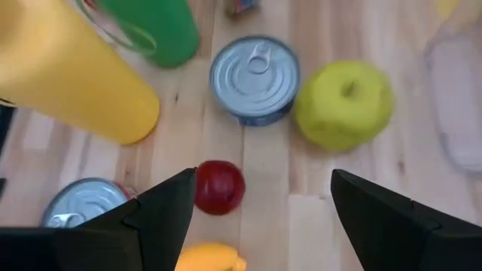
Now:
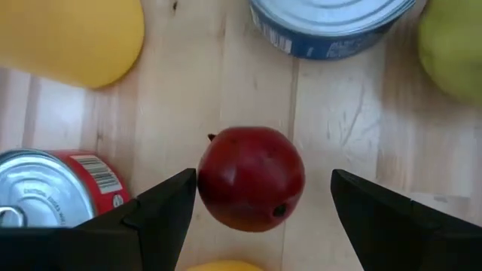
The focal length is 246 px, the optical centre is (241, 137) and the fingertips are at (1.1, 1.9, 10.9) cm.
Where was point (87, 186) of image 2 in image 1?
[126, 198]
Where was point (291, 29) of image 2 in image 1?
[237, 113]
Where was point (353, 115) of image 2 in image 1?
[274, 154]
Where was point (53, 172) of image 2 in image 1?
[106, 190]
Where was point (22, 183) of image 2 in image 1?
[85, 198]
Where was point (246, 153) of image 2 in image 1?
[214, 172]
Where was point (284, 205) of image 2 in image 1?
[232, 195]
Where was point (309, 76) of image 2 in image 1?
[250, 136]
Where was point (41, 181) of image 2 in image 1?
[98, 196]
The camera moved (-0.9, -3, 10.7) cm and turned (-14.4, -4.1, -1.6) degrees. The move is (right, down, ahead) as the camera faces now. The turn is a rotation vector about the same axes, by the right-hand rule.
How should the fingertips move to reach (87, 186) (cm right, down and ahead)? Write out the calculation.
Same point in image 1: (126, 198)
Lens distortion: small
Corrected for the turn = (126, 198) rotated by (14.4, 4.1, 1.6) degrees = (149, 131)
Parallax in x = 149 - 87 = 62 px
Pixels from centre = 149 - 241 = -92 px
Depth = (focal length * move right - pixels from centre * move ahead) / parallax = (246 * (-0.9) - (-92) * 10.7) / 62 = (-221.4 - (-984.4)) / 62 = 763 / 62 = 12.3 cm
Right of the camera = (x - centre x) * depth / focal length = (87 - 241) * 12.3 / 246 = -7.7 cm
Down from the camera = (y - centre y) * depth / focal length = (186 - 137) * 12.3 / 246 = 2.5 cm
Offset = (right, down, depth) - fingertips = (-7.7, 2.5, 12.3) - (1.1, 1.9, 10.9) = (-8.8, 0.6, 1.4) cm
Between the fingers? no
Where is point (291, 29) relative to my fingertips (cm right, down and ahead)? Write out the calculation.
Same point in image 1: (237, 113)
Lens distortion: small
Corrected for the turn = (237, 113) rotated by (14.4, 4.1, 1.6) degrees = (257, 48)
Parallax in x = 257 - 291 = -34 px
Pixels from centre = 257 - 241 = 16 px
Depth = (focal length * move right - pixels from centre * move ahead) / parallax = (246 * (-0.9) - 16 * 10.7) / (-34) = (-221.4 - 171.2) / (-34) = -392.6 / (-34) = 11.5 cm
Right of the camera = (x - centre x) * depth / focal length = (291 - 241) * 11.5 / 246 = 2.3 cm
Down from the camera = (y - centre y) * depth / focal length = (29 - 137) * 11.5 / 246 = -5.0 cm
Offset = (right, down, depth) - fingertips = (2.3, -5.0, 11.5) - (1.1, 1.9, 10.9) = (1.2, -6.9, 0.6) cm
Between the fingers? no
